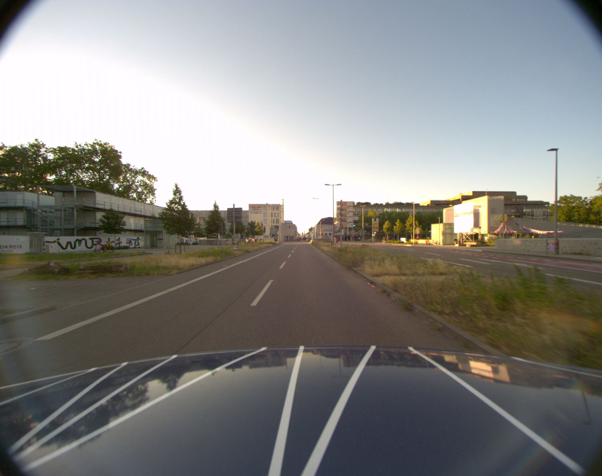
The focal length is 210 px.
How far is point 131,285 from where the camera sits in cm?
838

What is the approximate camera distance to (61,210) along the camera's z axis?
2990 cm

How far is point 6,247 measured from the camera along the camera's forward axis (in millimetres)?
21722

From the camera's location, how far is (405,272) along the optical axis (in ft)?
26.9

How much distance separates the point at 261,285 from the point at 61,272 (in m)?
9.19

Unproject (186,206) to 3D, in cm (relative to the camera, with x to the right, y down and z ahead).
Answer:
(-1042, -305, 1907)

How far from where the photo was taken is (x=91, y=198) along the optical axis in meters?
31.6

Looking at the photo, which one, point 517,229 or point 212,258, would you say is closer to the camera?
point 212,258

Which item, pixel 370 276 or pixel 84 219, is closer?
pixel 370 276

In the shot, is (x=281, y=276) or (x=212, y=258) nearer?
(x=281, y=276)

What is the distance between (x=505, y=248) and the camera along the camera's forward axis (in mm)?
25012

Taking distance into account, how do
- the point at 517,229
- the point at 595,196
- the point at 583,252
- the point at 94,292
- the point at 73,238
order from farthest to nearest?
the point at 595,196 → the point at 517,229 → the point at 73,238 → the point at 583,252 → the point at 94,292

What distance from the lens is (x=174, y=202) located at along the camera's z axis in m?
18.7

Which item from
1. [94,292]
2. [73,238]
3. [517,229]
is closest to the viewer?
[94,292]

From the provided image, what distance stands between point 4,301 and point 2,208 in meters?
46.8

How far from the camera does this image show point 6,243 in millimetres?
21712

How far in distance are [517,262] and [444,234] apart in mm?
29944

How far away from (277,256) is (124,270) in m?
10.9

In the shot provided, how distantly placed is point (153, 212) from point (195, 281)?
44.3 metres

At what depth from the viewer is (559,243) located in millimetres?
19789

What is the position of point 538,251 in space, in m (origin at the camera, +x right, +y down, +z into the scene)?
(24.11, 1.11, 21.61)

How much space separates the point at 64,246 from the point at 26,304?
30.7m

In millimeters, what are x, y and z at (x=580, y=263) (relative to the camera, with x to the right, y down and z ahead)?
(17003, 1407, 12917)
